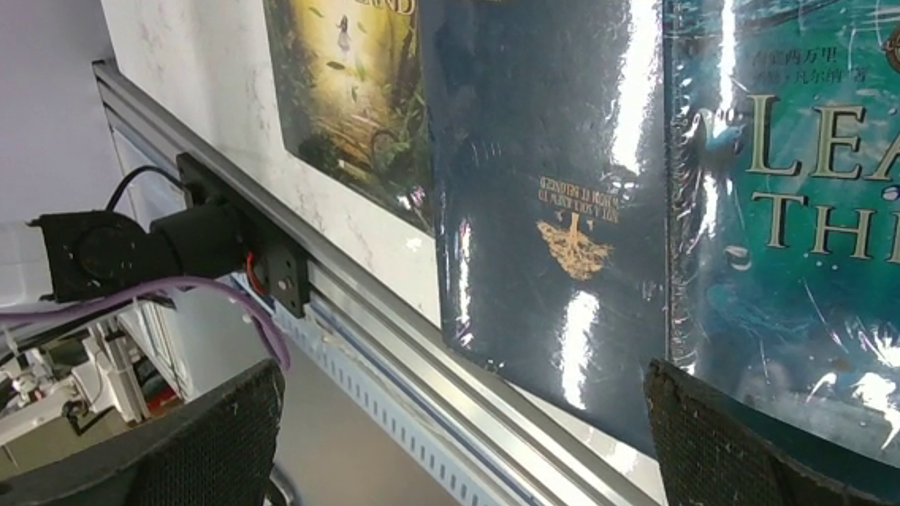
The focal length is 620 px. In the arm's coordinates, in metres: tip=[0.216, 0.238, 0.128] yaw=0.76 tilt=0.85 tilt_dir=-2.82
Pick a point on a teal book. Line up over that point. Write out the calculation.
Teal book: pixel (823, 23)
Going straight down, the gripper lands at: (667, 242)
Error right in the image ~ 0.038 m
Error up in the image ~ 0.075 m
Image right, in the arm's axes = (cos(yaw), sin(yaw)) = (cos(0.76), sin(0.76)) = (0.725, 0.689)
Image up, in the arm's axes = (-sin(yaw), cos(yaw)) = (-0.689, 0.725)
Move = error right * image right + error up * image up = 0.038 * (0.725, 0.689) + 0.075 * (-0.689, 0.725) = (-0.024, 0.081) m
Goal = tip + move = (0.216, 0.238) + (-0.024, 0.081) = (0.192, 0.319) m
Length of the move = sqrt((-0.024)**2 + 0.081**2) = 0.084 m
Already lined up (within 0.02 m)? 0.084 >= 0.02, so no
